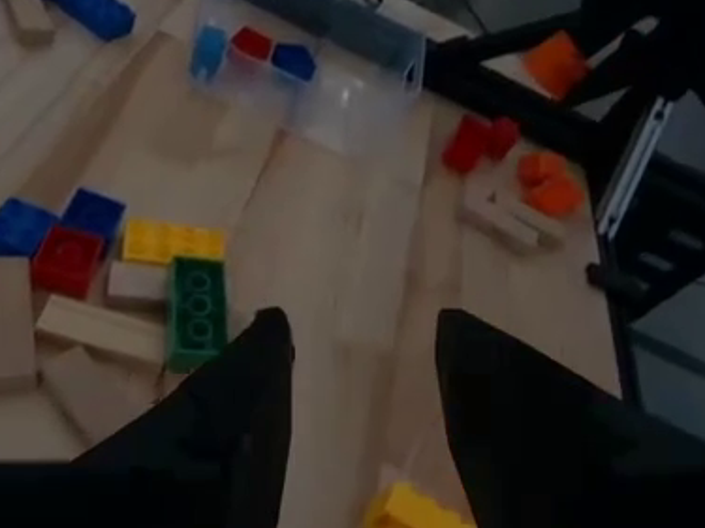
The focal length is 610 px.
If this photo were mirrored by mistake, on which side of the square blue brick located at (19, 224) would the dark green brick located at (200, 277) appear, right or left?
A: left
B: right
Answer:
A
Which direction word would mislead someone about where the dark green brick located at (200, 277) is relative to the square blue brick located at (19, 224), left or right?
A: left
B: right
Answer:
A
